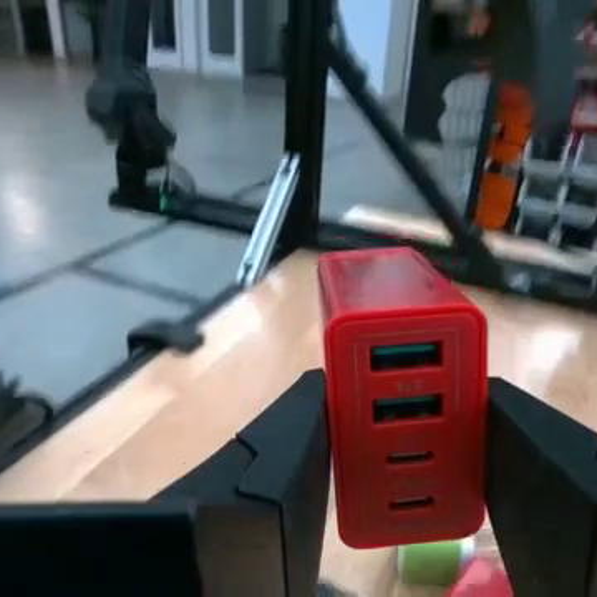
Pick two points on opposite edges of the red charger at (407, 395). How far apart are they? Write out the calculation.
Real size ~ 2.7 cm
Edge pixels: (328, 401), (486, 391)
Size in pixels = sqrt((486 - 328)**2 + (401 - 391)**2) = 158 px
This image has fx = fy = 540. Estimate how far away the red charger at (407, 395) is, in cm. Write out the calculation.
Depth = focal length * real size / size in pixels = 540 * 2.7 / 158 = 9.2 cm
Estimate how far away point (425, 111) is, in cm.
415.2
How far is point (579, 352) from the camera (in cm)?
47.8
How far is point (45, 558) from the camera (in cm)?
3.5
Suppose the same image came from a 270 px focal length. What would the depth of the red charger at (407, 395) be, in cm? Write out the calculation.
Depth = focal length * real size / size in pixels = 270 * 2.7 / 158 = 4.6 cm
